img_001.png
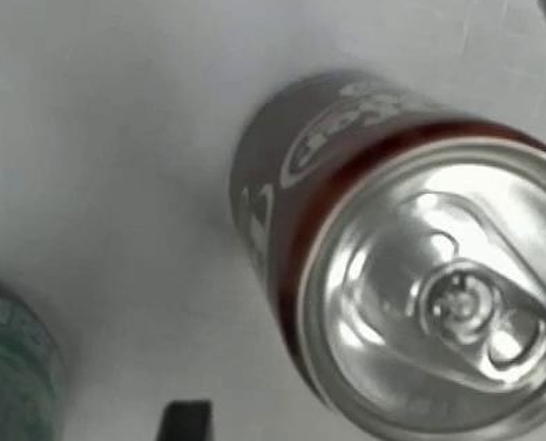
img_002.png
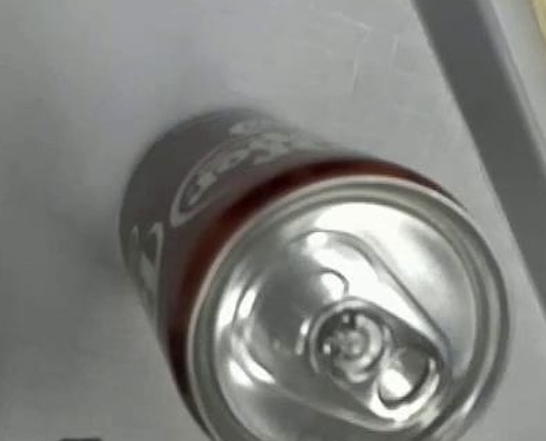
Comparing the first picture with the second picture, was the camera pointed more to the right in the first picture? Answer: No.
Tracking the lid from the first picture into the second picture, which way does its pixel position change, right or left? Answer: Left.
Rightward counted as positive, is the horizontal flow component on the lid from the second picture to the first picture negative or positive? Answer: Positive.
